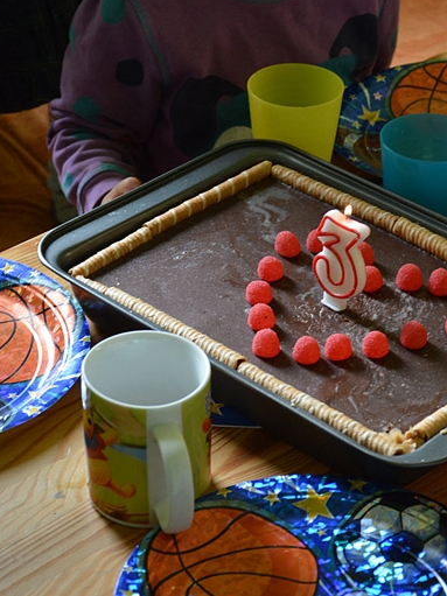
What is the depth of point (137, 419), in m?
0.65
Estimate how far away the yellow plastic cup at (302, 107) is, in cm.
101.6
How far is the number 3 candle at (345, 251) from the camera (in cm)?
78.6
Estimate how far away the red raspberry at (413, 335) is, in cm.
76.7
